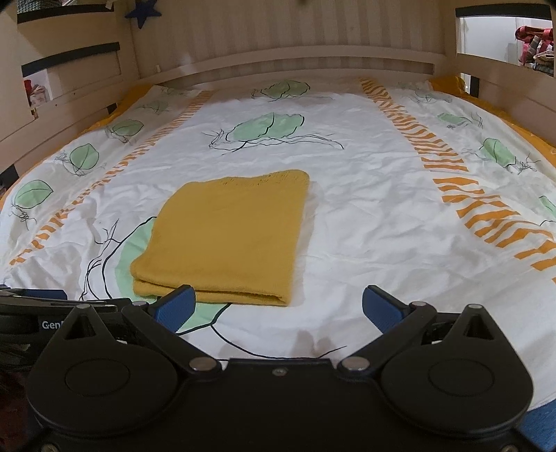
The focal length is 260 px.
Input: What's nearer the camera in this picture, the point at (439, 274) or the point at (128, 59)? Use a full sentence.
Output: Between the point at (439, 274) and the point at (128, 59), the one more in the foreground is the point at (439, 274).
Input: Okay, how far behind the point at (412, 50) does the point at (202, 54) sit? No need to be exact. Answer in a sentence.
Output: The depth of the point at (202, 54) minus the depth of the point at (412, 50) comes out to 152 millimeters.
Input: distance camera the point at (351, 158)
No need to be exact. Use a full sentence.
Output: The z-distance from the camera to the point at (351, 158) is 465 millimeters.
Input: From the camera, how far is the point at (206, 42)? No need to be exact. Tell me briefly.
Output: The point at (206, 42) sits 1116 millimeters from the camera.
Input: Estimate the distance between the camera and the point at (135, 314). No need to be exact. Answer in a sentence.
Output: The distance between the camera and the point at (135, 314) comes out to 76 millimeters.
